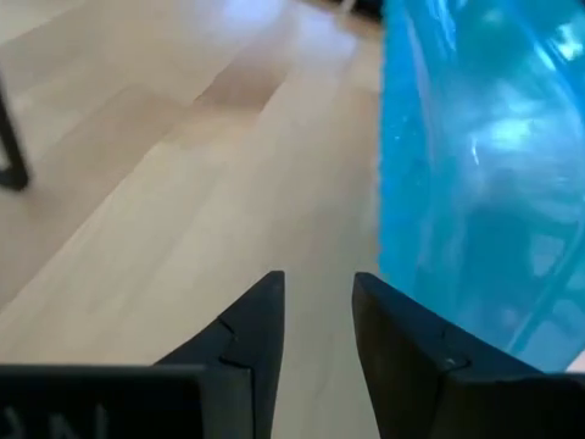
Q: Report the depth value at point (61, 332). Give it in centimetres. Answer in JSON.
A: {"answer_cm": 16.3}
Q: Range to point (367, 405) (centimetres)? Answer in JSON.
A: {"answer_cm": 17.6}
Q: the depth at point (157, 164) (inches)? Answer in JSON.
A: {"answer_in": 9.5}
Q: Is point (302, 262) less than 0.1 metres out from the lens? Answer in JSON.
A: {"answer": false}
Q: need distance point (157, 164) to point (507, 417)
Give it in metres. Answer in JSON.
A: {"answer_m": 0.231}
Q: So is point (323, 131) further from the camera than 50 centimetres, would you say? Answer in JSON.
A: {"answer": false}
